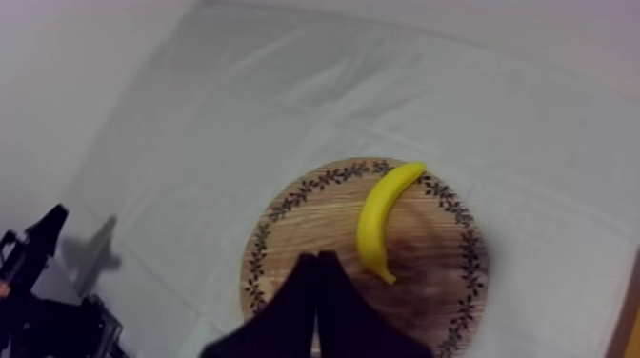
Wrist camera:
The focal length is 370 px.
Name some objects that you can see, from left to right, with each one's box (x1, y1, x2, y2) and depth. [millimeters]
round wooden board: [241, 158, 488, 358], 415 mm
yellow banana: [356, 163, 426, 285], 422 mm

